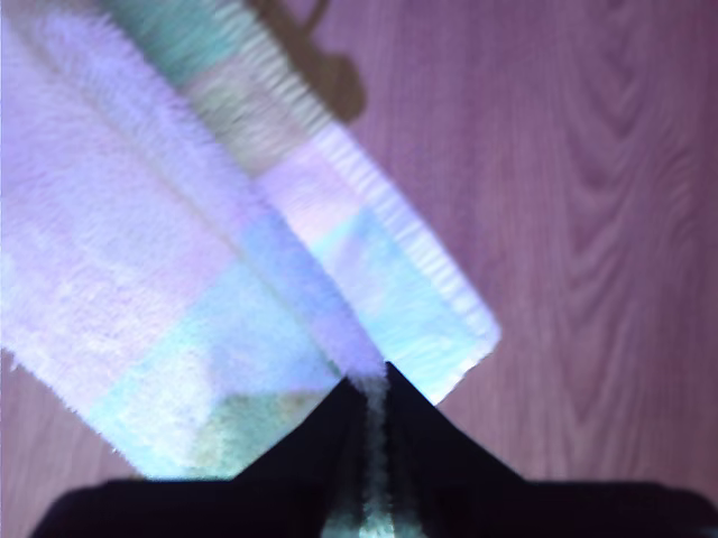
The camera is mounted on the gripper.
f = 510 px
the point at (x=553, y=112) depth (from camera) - 22.6 centimetres
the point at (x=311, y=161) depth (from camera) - 19.5 centimetres
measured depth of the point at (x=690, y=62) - 24.6 centimetres
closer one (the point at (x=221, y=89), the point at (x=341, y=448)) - the point at (x=341, y=448)
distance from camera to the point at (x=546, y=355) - 21.5 centimetres
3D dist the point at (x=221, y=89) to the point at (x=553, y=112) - 14.1 centimetres
